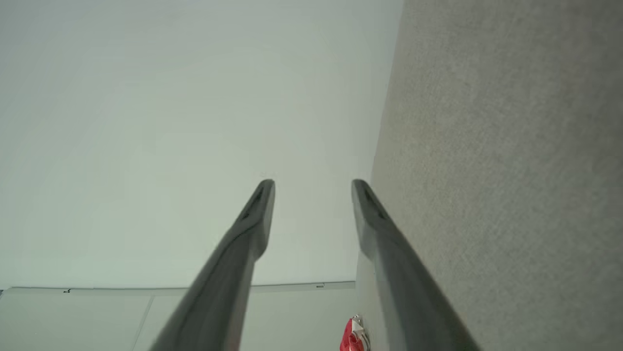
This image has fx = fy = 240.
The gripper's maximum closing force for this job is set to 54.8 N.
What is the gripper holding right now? Nothing
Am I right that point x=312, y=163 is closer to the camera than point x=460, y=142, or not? No.
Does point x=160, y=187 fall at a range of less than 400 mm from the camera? No.
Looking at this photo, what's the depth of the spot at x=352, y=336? About 523 mm.
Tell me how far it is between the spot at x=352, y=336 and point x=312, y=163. About 451 mm.
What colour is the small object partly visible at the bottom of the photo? It is mostly red, with some white or silvery parts.
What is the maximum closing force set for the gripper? The maximum closing force is set to 54.8 N.
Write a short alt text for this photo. A tilted view past two open gripper fingers, with a pale, smooth surface on one side and a rough grey one on the other.
